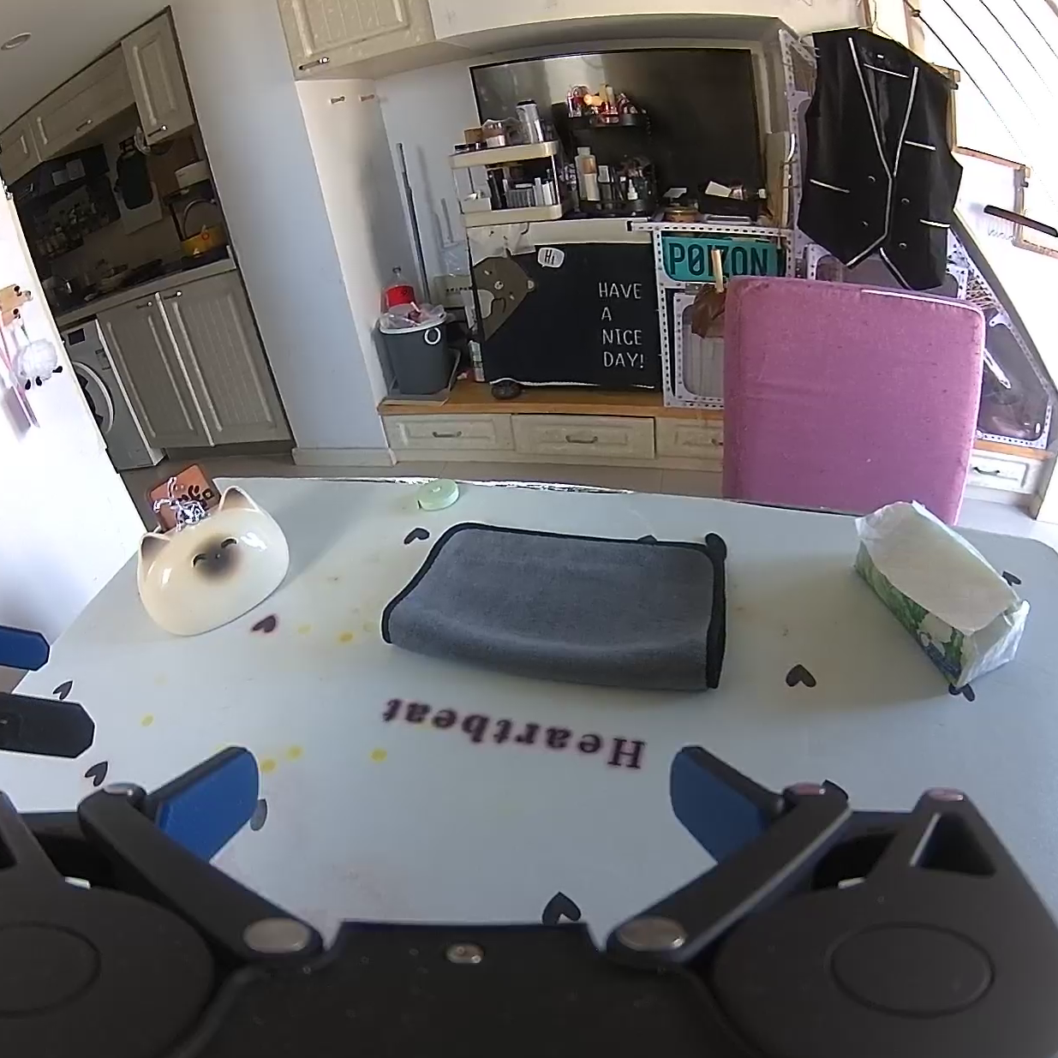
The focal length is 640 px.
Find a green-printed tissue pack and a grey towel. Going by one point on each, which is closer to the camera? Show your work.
Green-printed tissue pack: at (948, 597), depth ~ 42.2 cm
Grey towel: at (615, 612), depth ~ 56.6 cm
Comparison: 42.2 < 56.6
Closer: green-printed tissue pack
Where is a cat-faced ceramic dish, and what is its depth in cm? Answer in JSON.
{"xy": [206, 574], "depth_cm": 61.9}
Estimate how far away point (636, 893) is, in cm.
37.8
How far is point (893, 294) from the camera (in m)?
1.24
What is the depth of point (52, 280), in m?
2.59
